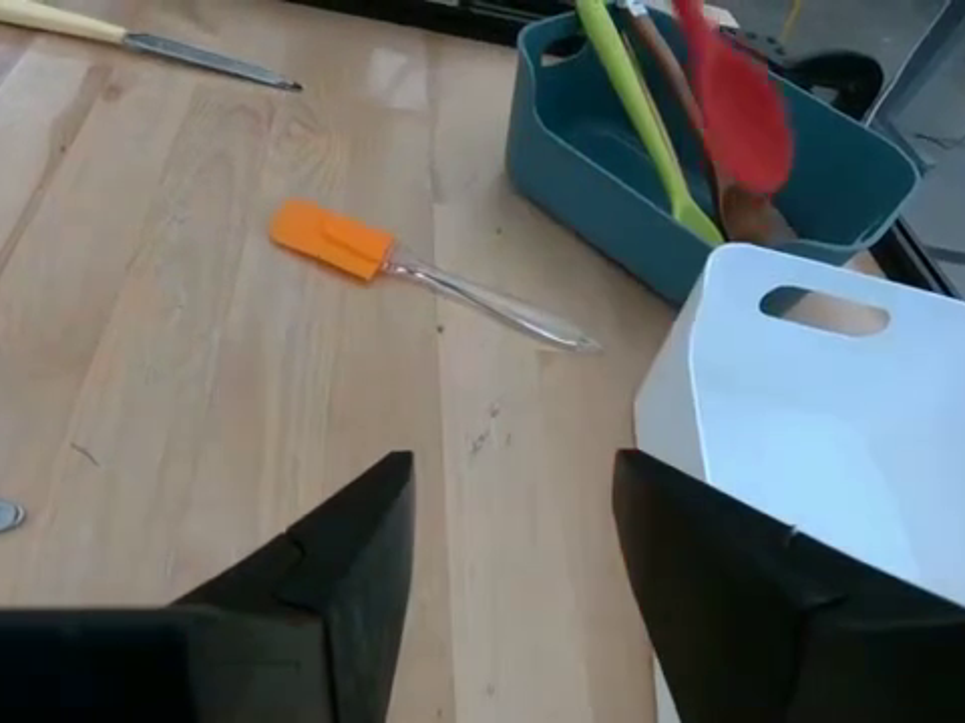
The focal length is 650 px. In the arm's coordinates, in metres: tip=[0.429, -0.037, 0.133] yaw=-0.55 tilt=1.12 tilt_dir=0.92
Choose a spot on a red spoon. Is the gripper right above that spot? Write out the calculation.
Red spoon: at (742, 109)
Going straight down, the gripper lands at: (402, 701)
Error right in the image ≈ 0.168 m
Error up in the image ≈ 0.296 m
Image right, in the arm's axes = (cos(yaw), sin(yaw)) = (cos(-0.55), sin(-0.55)) = (0.853, -0.523)
Image up, in the arm's axes = (-sin(yaw), cos(yaw)) = (0.523, 0.853)
Move = error right · image right + error up · image up = 0.168 · (0.853, -0.523) + 0.296 · (0.523, 0.853) = (0.298, 0.165) m
Goal = tip + move = (0.429, -0.037) + (0.298, 0.165) = (0.727, 0.128) m
Distance to move = √(0.298² + 0.165²) = 0.341 m
Lined up (within 0.02 m)? 0.341 ≥ 0.02, so no
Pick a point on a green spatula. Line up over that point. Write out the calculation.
Green spatula: at (654, 127)
Going straight down, the gripper lands at: (402, 701)
Error right in the image ≈ 0.115 m
Error up in the image ≈ 0.276 m
Image right, in the arm's axes = (cos(yaw), sin(yaw)) = (cos(-0.55), sin(-0.55)) = (0.853, -0.523)
Image up, in the arm's axes = (-sin(yaw), cos(yaw)) = (0.523, 0.853)
Move = error right · image right + error up · image up = 0.115 · (0.853, -0.523) + 0.276 · (0.523, 0.853) = (0.242, 0.175) m
Goal = tip + move = (0.429, -0.037) + (0.242, 0.175) = (0.671, 0.138) m
Distance to move = √(0.242² + 0.175²) = 0.299 m
Already lined up (within 0.02 m)? 0.299 ≥ 0.02, so no
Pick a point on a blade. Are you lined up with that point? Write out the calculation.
Blade: at (149, 43)
Going straight down, the gripper lands at: (402, 701)
Error right in the image ≈ -0.176 m
Error up in the image ≈ 0.347 m
Image right, in the arm's axes = (cos(yaw), sin(yaw)) = (cos(-0.55), sin(-0.55)) = (0.853, -0.523)
Image up, in the arm's axes = (-sin(yaw), cos(yaw)) = (0.523, 0.853)
Move = error right · image right + error up · image up = -0.176 · (0.853, -0.523) + 0.347 · (0.523, 0.853) = (0.031, 0.388) m
Goal = tip + move = (0.429, -0.037) + (0.031, 0.388) = (0.460, 0.351) m
Distance to move = √(0.031² + 0.388²) = 0.389 m
Lined up (within 0.02 m)? 0.389 ≥ 0.02, so no
